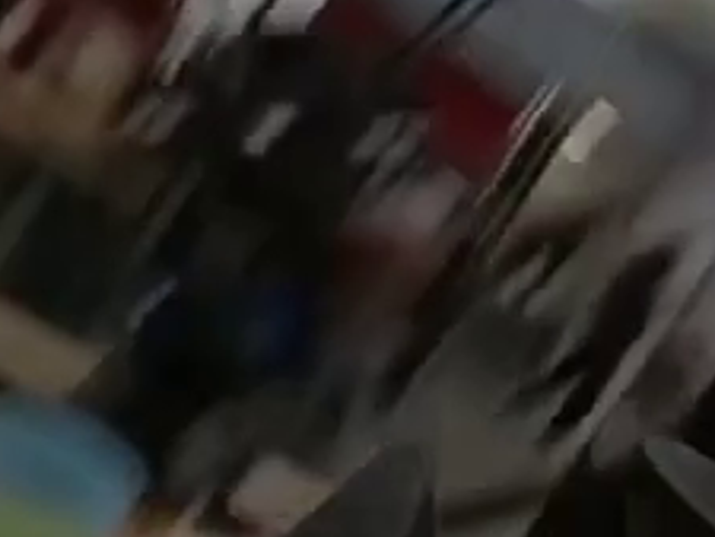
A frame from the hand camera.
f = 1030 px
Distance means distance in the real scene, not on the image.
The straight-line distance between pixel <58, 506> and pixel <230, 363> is 0.3 m.
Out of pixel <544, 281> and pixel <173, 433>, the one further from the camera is pixel <544, 281>.
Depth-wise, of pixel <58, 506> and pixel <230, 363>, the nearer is pixel <58, 506>.
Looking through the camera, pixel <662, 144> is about 3.3 m away.
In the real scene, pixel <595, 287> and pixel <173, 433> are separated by 2.6 m, point to point.
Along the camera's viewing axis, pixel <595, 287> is 3.2 m out.
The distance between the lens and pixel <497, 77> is 3.3 m.
